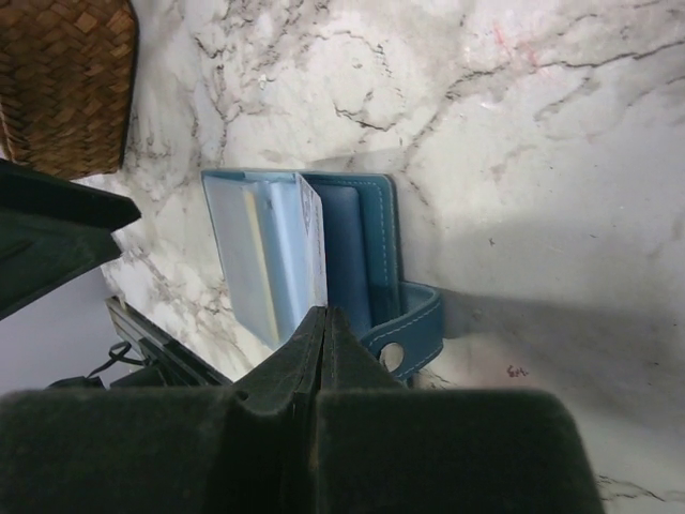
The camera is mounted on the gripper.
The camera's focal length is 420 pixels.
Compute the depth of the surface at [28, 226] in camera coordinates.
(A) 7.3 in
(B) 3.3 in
A
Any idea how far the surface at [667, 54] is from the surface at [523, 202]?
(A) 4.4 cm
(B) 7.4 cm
A
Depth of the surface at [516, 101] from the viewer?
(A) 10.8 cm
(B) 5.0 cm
A
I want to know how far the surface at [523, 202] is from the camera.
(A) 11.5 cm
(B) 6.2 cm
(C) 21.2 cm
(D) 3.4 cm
A
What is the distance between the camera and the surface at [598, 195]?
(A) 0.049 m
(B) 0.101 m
B
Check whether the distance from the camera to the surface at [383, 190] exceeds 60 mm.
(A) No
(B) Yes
B
